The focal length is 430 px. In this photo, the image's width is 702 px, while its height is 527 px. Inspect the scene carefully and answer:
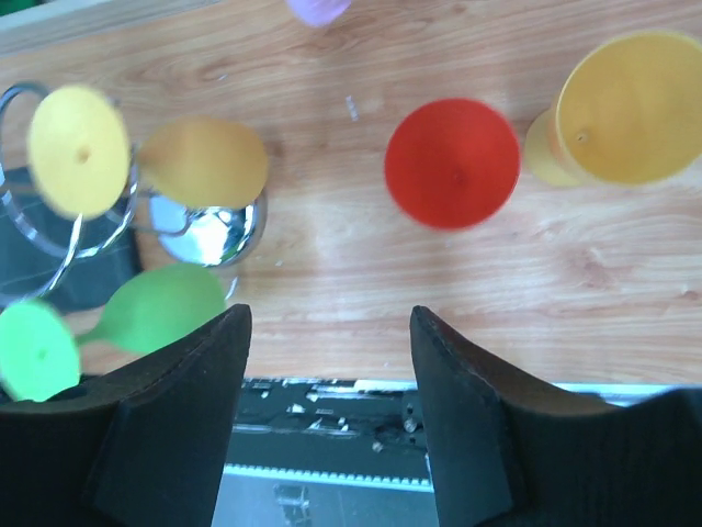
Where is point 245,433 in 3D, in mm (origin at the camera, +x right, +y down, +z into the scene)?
(-128, 215, 530)

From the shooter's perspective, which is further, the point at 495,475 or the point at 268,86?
the point at 268,86

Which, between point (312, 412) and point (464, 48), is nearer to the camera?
point (464, 48)

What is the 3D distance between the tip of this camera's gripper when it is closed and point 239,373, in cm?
3.5

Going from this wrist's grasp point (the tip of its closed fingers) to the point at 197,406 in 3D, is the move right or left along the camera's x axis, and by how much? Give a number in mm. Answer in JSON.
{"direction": "left", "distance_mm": 29}

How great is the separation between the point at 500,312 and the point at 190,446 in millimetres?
383

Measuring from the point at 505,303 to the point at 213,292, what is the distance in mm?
289

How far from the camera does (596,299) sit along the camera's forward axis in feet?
1.317

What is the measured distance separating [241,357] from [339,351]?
13.74 inches

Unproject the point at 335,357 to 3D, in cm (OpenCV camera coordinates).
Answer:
(-1.4, 11.0, 48.4)

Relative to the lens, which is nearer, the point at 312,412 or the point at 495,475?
the point at 495,475

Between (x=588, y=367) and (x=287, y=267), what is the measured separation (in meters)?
0.325

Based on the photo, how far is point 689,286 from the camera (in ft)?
1.242

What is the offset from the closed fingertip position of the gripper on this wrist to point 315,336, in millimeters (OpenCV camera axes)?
(-31, 67, 339)

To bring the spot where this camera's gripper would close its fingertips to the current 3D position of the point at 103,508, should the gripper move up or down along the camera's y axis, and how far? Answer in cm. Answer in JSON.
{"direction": "down", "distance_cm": 1.9}

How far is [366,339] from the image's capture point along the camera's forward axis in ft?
1.545

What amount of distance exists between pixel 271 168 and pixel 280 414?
0.952 ft

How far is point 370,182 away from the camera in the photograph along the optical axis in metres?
0.447

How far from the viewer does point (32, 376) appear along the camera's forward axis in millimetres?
287

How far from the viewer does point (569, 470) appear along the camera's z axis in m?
0.052

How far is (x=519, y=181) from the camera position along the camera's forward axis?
1.335 ft

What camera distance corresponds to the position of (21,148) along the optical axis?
1.873 feet

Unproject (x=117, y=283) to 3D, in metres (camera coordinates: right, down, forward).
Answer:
(-0.283, 0.029, 0.523)

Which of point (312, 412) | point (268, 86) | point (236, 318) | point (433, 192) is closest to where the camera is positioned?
point (236, 318)

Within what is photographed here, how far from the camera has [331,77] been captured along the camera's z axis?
0.443 metres

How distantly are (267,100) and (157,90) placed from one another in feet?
0.473

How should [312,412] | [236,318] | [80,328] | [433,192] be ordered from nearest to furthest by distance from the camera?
[236,318]
[433,192]
[312,412]
[80,328]
